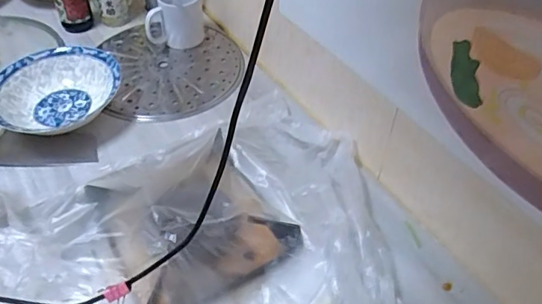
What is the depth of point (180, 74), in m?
0.92
